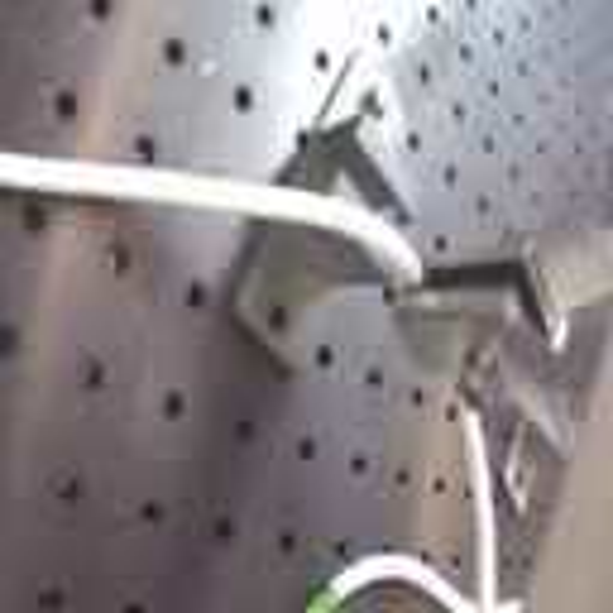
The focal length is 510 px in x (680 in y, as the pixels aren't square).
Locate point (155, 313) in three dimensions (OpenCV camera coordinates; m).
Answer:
(-0.043, 0.001, 0.136)

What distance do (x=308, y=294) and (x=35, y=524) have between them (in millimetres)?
98

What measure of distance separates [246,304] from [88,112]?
62mm

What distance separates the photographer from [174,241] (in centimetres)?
13.9

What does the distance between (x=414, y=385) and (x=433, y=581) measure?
0.205ft

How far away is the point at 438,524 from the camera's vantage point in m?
0.209

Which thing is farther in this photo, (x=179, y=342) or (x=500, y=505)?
(x=500, y=505)

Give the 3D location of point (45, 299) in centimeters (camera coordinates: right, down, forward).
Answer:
(-6.8, -0.2, 11.7)

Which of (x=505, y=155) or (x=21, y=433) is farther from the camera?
(x=505, y=155)

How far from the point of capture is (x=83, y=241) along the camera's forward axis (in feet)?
0.404

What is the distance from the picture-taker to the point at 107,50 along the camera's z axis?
125 millimetres

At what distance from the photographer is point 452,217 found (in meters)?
0.211

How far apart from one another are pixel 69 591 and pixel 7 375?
4.8 centimetres

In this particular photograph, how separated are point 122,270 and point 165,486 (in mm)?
48

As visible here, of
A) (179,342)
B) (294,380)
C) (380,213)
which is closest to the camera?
(179,342)

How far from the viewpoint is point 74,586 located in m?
0.121

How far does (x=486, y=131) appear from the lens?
22.7cm

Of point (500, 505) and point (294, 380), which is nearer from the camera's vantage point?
point (294, 380)

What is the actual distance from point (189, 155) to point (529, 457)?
21.1 centimetres

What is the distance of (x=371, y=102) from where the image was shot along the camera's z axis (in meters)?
0.178

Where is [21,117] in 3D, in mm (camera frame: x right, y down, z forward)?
(-74, -37, 112)

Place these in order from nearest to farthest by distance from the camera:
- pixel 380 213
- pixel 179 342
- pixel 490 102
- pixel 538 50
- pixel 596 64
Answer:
pixel 179 342 < pixel 380 213 < pixel 490 102 < pixel 538 50 < pixel 596 64

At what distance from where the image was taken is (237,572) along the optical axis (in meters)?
0.152
